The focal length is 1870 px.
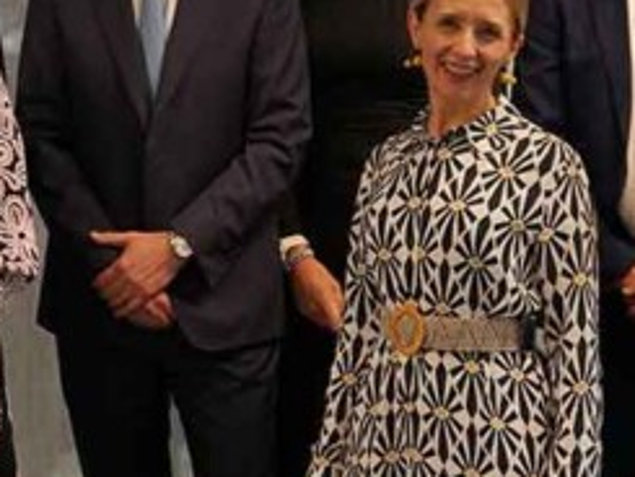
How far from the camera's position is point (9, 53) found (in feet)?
13.9

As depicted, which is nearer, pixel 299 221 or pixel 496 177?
pixel 496 177

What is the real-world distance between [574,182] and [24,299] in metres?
1.86

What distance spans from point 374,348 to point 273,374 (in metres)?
0.50

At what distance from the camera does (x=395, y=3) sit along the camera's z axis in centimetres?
324

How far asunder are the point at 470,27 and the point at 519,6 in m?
0.10

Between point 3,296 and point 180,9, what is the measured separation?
0.67 meters

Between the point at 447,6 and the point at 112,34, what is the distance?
2.37 ft

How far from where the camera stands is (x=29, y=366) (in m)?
4.29

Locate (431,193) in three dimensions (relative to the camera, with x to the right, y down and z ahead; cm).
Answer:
(16, -7, 270)

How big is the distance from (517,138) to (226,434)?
803 millimetres

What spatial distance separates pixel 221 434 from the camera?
3.19 metres

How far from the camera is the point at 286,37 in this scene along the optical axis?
10.4 ft

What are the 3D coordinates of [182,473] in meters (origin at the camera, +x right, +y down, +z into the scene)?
(-0.32, 0.55, 4.40)

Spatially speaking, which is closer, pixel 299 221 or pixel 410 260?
pixel 410 260

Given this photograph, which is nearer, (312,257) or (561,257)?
(561,257)

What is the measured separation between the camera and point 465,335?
106 inches

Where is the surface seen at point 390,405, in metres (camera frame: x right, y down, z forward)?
(0.10, 0.24, 2.74)

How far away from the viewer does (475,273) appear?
2.68 metres

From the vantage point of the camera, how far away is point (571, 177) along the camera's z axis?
2.71 meters

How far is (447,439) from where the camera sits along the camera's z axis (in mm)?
2696
